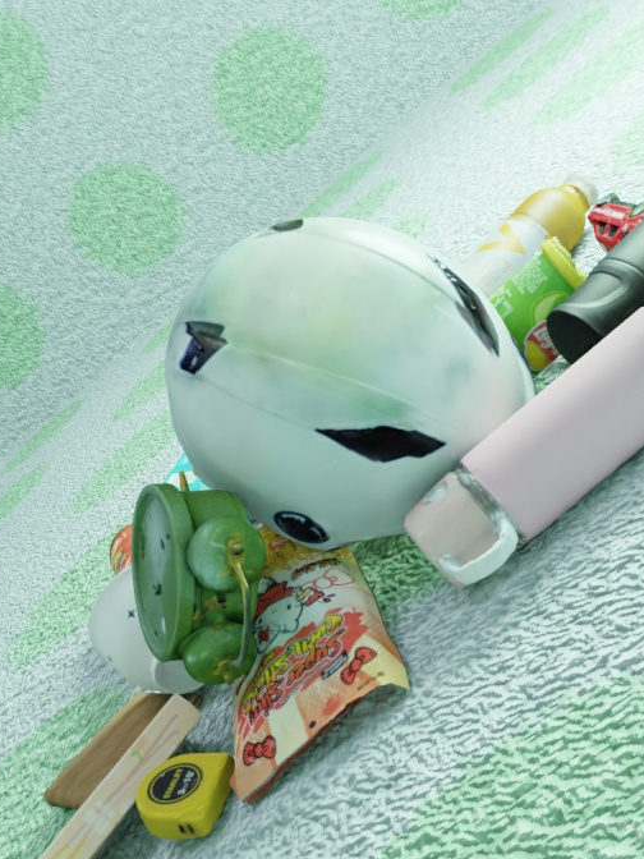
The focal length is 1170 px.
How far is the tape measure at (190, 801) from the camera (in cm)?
72.7
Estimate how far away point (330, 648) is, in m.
0.738
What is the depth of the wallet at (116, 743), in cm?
88.5
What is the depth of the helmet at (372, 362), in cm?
78.3
